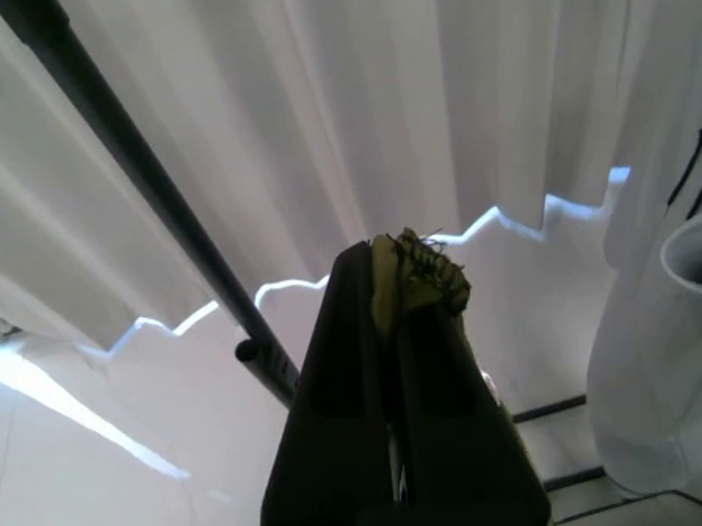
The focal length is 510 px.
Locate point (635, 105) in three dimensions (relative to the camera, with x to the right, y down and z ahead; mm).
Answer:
(605, -336, 1106)

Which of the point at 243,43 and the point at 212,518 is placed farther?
the point at 212,518

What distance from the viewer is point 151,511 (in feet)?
3.688

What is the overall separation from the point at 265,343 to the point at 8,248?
892 millimetres

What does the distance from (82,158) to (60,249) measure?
0.280 metres

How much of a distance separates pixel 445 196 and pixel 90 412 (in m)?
1.073

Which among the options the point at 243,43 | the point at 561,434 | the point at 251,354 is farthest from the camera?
the point at 561,434

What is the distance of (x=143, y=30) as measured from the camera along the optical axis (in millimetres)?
807

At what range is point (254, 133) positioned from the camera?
3.295 feet

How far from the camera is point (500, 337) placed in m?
1.192

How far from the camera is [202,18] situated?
2.661 feet

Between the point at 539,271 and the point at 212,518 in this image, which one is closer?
the point at 212,518

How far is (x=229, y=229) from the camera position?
3.945 ft

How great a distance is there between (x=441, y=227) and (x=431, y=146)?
28.0cm

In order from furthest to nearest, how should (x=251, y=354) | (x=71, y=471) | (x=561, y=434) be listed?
(x=71, y=471) → (x=561, y=434) → (x=251, y=354)

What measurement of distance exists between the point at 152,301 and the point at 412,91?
837mm

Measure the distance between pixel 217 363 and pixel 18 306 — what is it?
0.523 m

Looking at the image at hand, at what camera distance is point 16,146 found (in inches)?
35.27

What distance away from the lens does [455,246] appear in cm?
134.3

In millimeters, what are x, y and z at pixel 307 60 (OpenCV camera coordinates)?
(-77, -360, 901)

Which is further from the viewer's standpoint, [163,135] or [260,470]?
[260,470]

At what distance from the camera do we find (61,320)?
49.60 inches

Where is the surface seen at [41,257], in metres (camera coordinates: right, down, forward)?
(-0.708, -0.013, 1.123)
